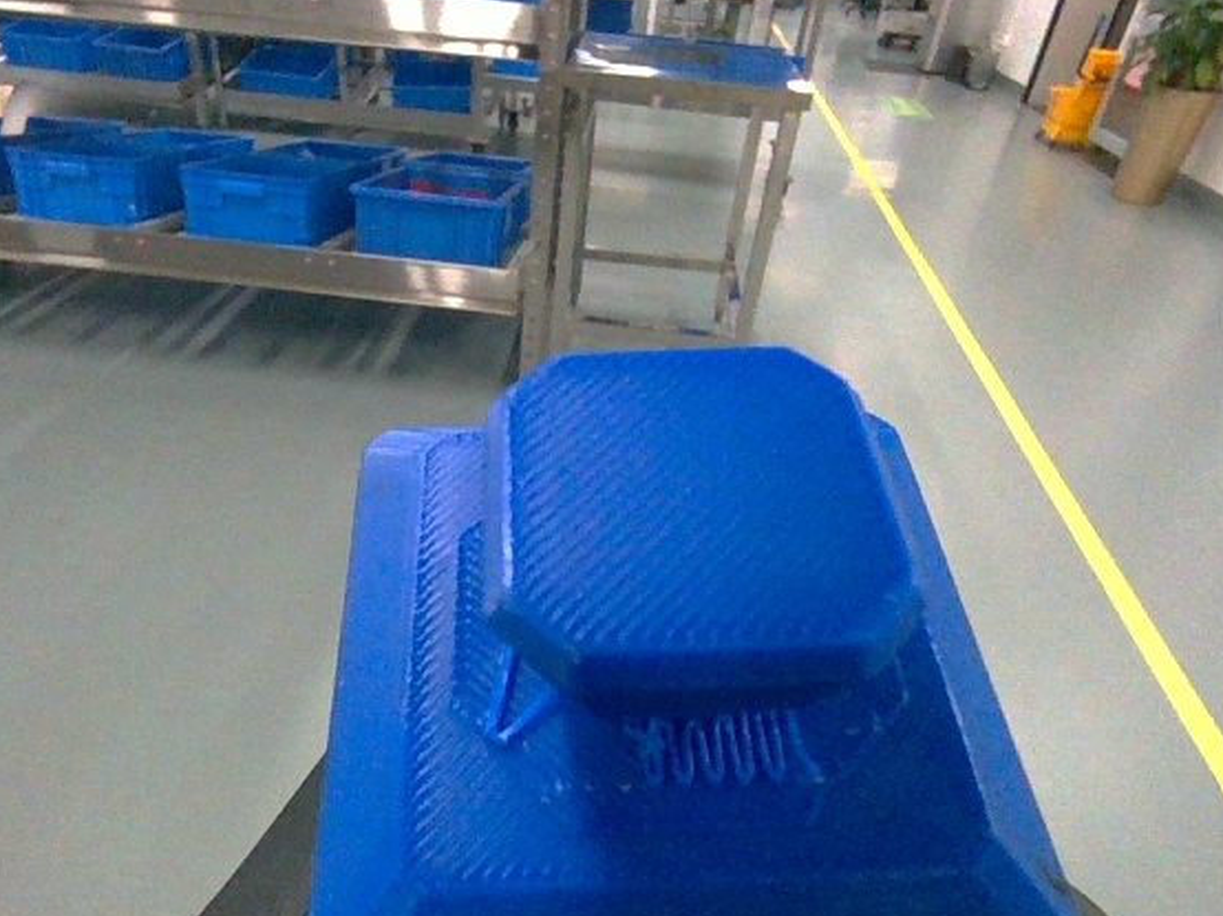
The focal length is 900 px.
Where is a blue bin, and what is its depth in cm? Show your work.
Location: (442, 212)
Opposite edges: (357, 204), (524, 221)
Size in pixels = √((524 - 357)² + (221 - 204)²) = 168 px
Actual size ≈ 40.4 cm
Depth = focal length · actual size / size in pixels = 900 · 40.4 / 168 = 216.4 cm
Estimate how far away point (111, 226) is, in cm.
211.8
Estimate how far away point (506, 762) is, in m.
0.061
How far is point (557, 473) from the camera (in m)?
0.063
